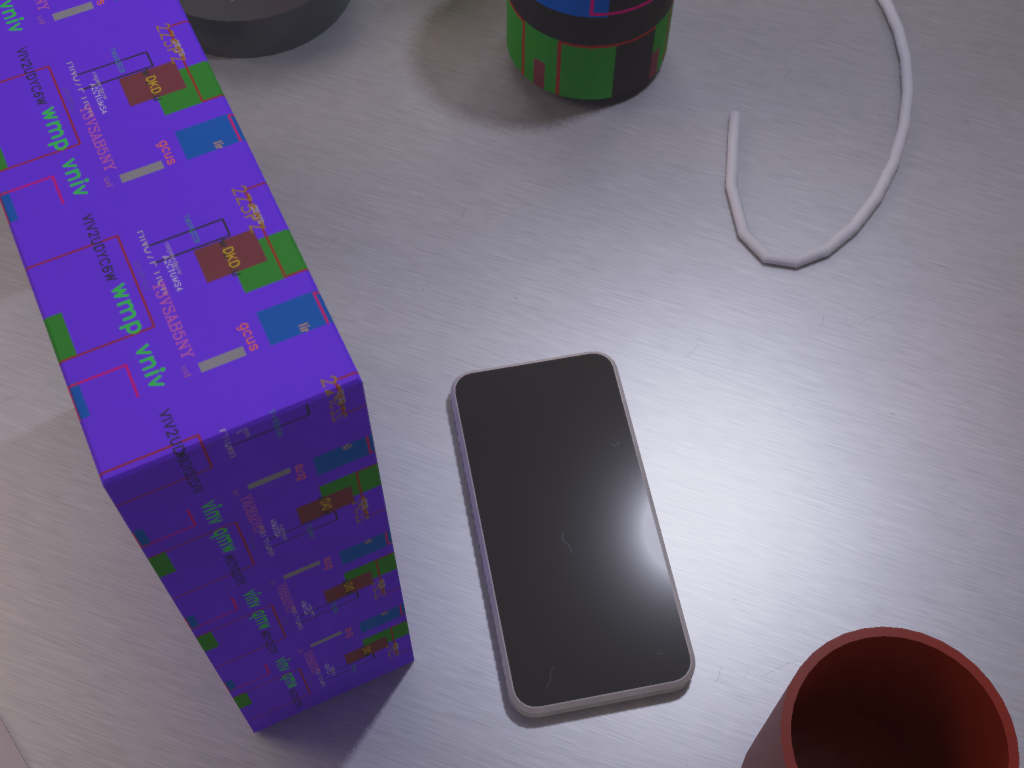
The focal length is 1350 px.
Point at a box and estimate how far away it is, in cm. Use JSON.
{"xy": [197, 351], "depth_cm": 31.2}
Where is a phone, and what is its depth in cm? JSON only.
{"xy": [569, 536], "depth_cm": 50.5}
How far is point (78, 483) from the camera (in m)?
0.523
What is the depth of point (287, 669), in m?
0.439
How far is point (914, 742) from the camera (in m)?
0.463
